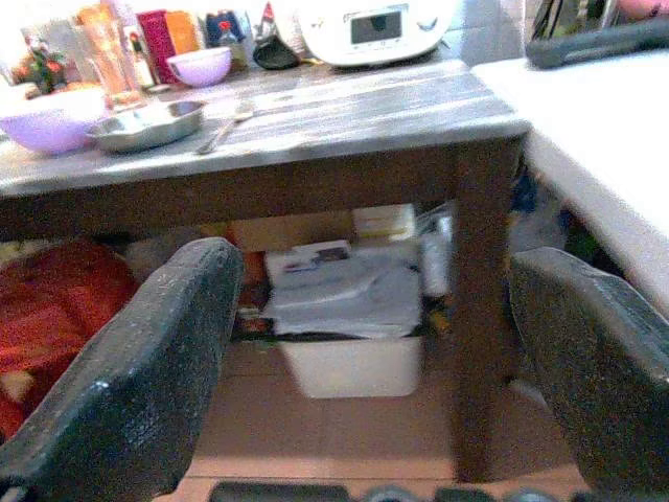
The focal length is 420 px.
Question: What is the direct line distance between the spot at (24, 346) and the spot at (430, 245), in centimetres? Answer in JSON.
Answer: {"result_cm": 81.1}

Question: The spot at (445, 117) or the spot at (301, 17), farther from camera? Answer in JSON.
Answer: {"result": "spot at (301, 17)"}

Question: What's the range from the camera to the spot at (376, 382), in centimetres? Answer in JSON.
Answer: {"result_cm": 96.8}

